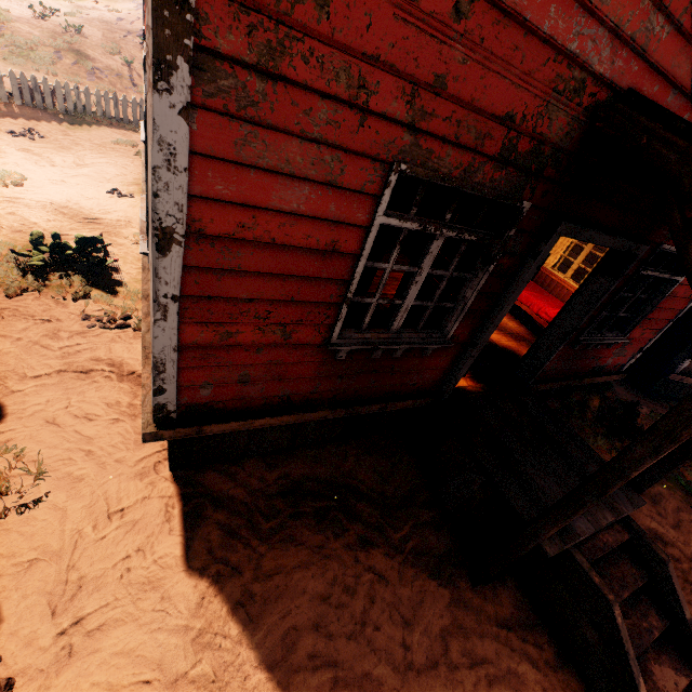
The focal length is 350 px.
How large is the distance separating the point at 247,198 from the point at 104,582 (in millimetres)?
3115

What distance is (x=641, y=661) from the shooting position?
10.8 feet

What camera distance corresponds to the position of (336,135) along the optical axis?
1.96m

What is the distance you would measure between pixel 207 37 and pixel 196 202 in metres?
0.72

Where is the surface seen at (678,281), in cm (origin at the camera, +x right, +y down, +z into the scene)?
(485, -94, 505)

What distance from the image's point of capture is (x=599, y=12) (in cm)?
208

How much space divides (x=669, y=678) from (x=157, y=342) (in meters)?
5.45

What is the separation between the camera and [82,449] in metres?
3.45

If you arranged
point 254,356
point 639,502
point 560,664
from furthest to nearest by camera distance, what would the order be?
point 639,502, point 560,664, point 254,356

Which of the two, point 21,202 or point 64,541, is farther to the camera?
point 21,202

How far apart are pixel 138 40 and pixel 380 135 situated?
23601 millimetres

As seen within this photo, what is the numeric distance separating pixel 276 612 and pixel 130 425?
2.42m

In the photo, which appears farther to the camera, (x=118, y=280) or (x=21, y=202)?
(x=21, y=202)

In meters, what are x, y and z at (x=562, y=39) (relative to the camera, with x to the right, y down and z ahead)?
(1.32, -1.87, 2.11)

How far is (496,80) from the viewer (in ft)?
6.92

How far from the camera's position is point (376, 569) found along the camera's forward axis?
344 cm

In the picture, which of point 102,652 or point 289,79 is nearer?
point 289,79

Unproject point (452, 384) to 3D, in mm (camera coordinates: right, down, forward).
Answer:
(1299, 468, 4219)

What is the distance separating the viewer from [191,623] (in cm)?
271

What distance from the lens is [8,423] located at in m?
3.42

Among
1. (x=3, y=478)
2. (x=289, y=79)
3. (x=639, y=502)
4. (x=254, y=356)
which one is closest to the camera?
(x=289, y=79)

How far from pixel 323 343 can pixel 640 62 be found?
3068 mm

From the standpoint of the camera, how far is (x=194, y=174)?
1.82 metres
